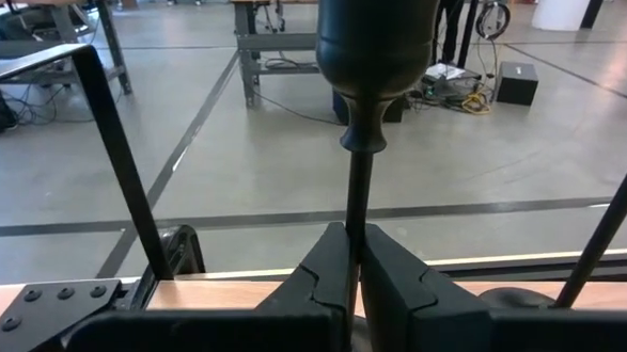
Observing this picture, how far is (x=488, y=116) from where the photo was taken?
241.0 centimetres

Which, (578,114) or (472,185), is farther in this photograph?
(578,114)

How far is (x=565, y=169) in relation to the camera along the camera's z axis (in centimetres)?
181.2

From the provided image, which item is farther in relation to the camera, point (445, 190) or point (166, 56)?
point (166, 56)

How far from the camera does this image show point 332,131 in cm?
231.1

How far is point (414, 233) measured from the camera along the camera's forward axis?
57.05 inches

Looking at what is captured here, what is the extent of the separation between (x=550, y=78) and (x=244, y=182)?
9.592ft

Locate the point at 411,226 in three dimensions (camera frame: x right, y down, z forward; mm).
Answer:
(424, 219, 1482)

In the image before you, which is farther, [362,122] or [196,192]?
[196,192]

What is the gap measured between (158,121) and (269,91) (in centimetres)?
92.9

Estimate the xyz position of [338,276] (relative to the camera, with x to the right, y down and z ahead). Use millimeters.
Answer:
(5, 21, 71)

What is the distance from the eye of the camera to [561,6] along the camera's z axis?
3742 millimetres

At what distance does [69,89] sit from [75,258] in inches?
73.44

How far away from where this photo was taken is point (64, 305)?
216 millimetres

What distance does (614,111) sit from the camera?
2.427 metres

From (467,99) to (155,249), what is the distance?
8.707 ft

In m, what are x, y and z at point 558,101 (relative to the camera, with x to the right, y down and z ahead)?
(1.887, -0.572, 2.601)

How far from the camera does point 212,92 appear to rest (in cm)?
297.5

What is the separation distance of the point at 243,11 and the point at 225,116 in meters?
0.721

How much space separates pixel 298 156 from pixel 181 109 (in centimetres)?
118.9

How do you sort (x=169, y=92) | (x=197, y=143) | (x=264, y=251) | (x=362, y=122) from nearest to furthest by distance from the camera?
(x=362, y=122), (x=264, y=251), (x=197, y=143), (x=169, y=92)

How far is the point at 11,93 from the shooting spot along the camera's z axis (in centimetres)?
248.3

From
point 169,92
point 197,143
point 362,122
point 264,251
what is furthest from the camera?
point 169,92
